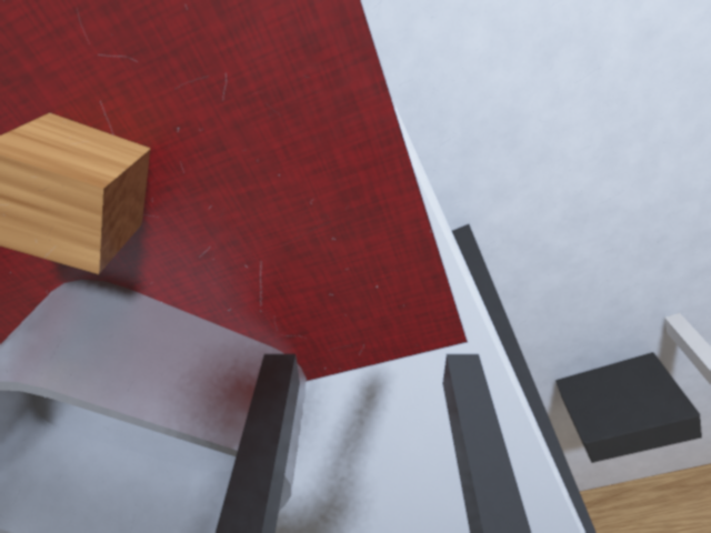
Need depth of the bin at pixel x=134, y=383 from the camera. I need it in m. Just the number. 0.186
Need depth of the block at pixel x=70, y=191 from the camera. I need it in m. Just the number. 0.145
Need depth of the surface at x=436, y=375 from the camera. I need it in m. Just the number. 0.255
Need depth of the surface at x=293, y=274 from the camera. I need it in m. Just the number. 0.213
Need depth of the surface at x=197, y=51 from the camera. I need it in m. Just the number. 0.155
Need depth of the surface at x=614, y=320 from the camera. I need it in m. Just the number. 1.215
